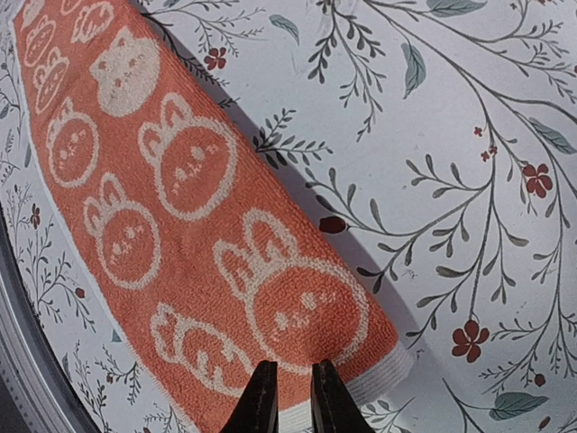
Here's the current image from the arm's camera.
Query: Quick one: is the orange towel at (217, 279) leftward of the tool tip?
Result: Yep.
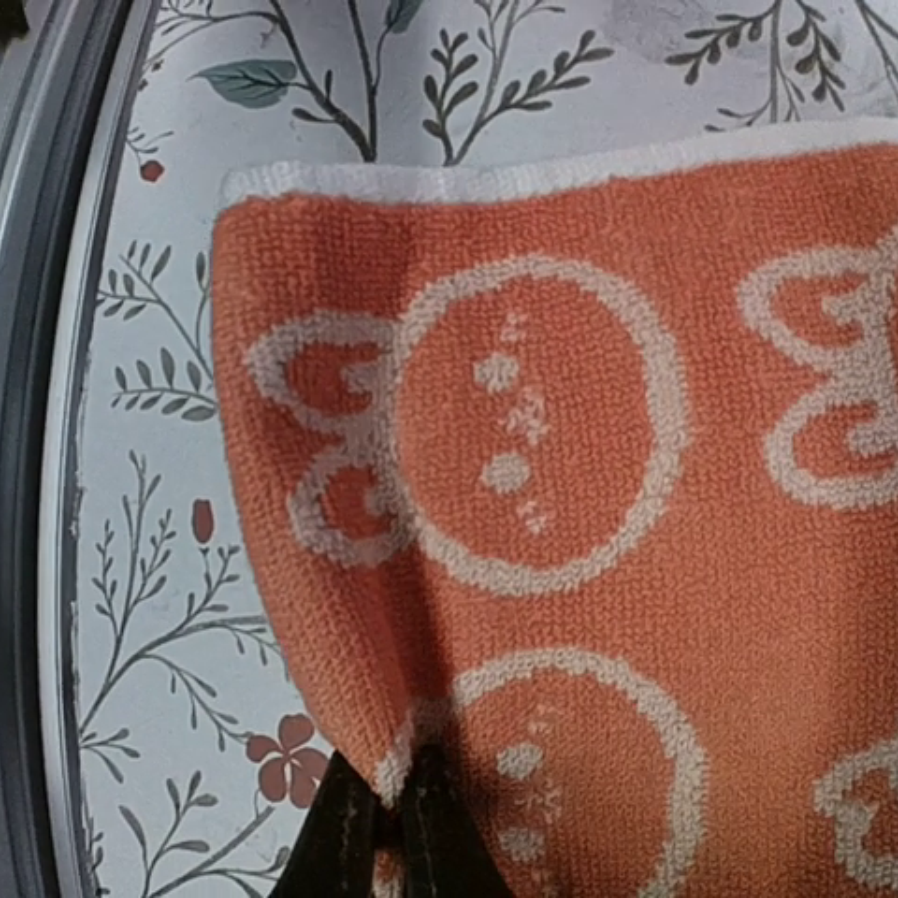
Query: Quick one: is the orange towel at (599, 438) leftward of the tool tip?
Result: Nope.
